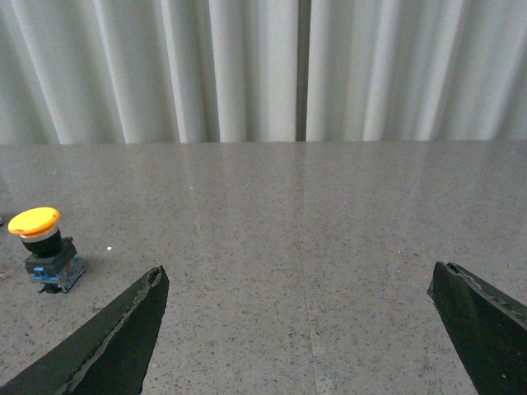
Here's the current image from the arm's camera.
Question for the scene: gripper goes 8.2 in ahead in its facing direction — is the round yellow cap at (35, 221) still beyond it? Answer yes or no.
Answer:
No.
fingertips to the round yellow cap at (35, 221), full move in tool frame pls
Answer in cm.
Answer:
Left: 20.6 cm / down: 8.7 cm / forward: 15.8 cm.
